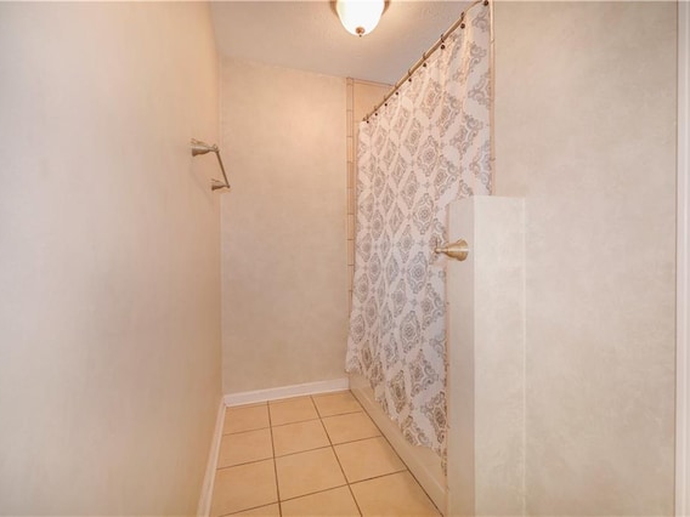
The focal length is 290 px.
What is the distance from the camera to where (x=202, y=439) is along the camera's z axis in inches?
47.3

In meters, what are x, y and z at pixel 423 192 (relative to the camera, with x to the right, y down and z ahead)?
(0.35, -0.29, 1.26)

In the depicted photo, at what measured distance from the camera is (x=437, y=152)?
1.17m

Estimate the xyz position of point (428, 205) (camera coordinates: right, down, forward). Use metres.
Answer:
(0.36, -0.23, 1.23)

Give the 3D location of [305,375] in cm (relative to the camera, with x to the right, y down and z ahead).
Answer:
(-29, 86, 211)

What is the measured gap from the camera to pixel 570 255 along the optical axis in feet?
2.20

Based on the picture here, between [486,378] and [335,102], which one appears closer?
[486,378]

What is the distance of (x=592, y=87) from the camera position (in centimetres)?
61

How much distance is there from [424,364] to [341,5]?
5.54 feet

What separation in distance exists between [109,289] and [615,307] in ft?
3.15

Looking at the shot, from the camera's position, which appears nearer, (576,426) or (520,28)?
(576,426)

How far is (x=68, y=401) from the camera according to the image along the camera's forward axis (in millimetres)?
369

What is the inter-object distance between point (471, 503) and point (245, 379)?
62.8 inches

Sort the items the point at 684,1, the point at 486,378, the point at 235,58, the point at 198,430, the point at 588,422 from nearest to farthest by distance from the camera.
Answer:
the point at 684,1
the point at 588,422
the point at 486,378
the point at 198,430
the point at 235,58

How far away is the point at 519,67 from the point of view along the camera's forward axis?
2.59 ft

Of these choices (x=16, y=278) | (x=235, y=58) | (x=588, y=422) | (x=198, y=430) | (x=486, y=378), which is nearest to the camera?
(x=16, y=278)

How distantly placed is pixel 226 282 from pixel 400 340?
1.24 meters

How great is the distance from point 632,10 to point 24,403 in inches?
44.1

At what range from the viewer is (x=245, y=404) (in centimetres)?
198

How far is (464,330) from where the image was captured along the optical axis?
833mm

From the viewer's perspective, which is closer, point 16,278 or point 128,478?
point 16,278

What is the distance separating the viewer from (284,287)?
81.4 inches

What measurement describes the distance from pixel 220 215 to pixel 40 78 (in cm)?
165
